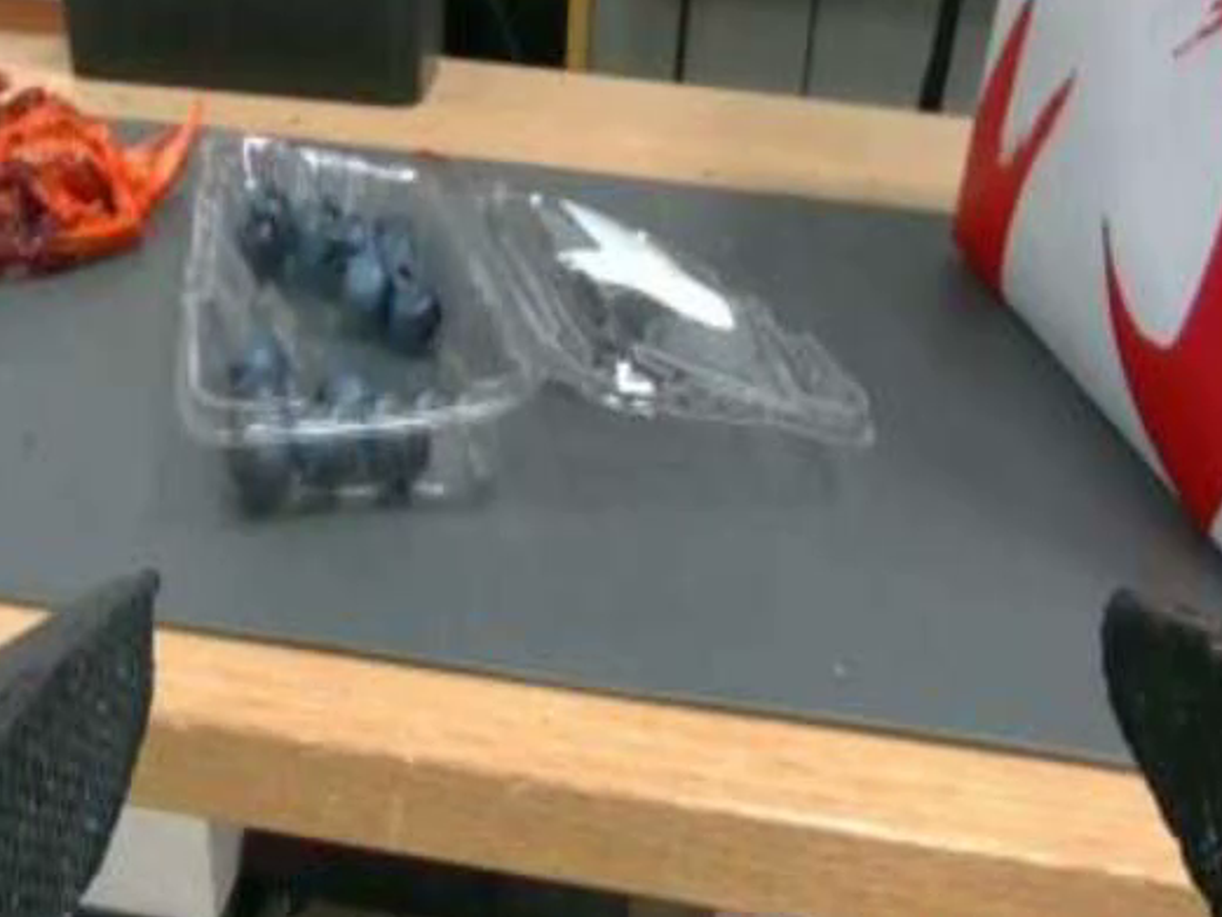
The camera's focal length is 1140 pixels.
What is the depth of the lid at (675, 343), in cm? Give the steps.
Physical size ≈ 13.5 cm
Endpoints: (510, 261), (869, 441)
Apparent size = √((869 - 510)² + (441 - 261)²) = 402 px
Distance = focal length · physical size / apparent size = 1140 · 13.5 / 402 = 38.3 cm
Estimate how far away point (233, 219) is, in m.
0.437
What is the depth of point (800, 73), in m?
2.715
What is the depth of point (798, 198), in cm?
62.6
